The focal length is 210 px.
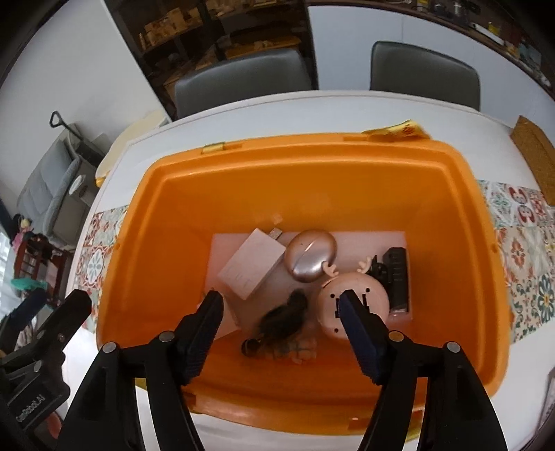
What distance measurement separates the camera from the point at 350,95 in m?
0.41

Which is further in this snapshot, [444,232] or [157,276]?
[157,276]

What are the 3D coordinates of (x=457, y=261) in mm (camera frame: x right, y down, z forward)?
(134, 17, 121)

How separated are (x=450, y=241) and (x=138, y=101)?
1806 millimetres

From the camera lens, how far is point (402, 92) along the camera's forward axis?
405 mm

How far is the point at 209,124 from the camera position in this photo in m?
0.45

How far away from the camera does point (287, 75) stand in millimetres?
420

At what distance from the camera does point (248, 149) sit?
0.16 m

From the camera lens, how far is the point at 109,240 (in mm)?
357

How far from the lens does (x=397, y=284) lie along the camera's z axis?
189 mm

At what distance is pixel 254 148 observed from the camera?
0.16m

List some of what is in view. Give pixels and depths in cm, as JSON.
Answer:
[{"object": "orange bin", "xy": [180, 222], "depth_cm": 21.7}, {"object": "black charger", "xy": [284, 321], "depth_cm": 21.3}]

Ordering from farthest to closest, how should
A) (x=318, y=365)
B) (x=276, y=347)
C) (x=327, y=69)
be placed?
(x=327, y=69), (x=276, y=347), (x=318, y=365)

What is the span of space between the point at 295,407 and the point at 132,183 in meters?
0.55

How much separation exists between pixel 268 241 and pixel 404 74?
0.57 metres

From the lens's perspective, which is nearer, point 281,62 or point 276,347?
point 276,347

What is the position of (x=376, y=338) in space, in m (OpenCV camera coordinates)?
(0.037, 0.039, 0.071)

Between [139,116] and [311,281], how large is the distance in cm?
177.9
